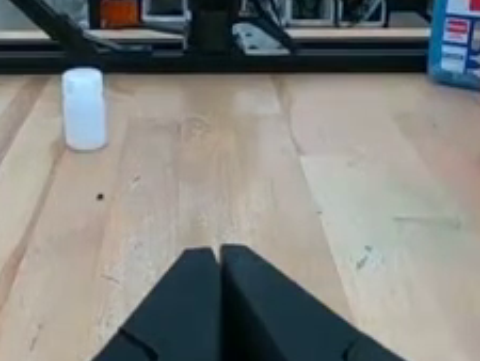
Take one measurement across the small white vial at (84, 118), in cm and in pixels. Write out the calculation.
True size ≈ 6.6 cm
Opposite edges: (84, 69), (84, 150)
Apparent size = 150 − 69 = 81 px
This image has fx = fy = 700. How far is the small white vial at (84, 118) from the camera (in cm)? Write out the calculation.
Depth = focal length × true size / apparent size = 700 × 6.6 / 81 = 57.0 cm
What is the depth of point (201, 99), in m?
0.676
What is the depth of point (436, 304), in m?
0.372
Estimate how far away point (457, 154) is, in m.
0.545
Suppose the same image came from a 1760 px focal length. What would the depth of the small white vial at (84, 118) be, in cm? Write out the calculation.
Depth = focal length × true size / apparent size = 1760 × 6.6 / 81 = 143.4 cm
